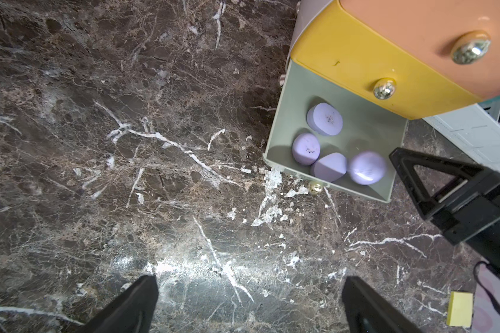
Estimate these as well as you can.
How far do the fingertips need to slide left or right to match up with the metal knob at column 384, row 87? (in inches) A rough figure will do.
right by 6
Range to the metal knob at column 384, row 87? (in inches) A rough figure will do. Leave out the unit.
9
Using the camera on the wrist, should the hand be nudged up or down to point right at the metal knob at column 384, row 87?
up
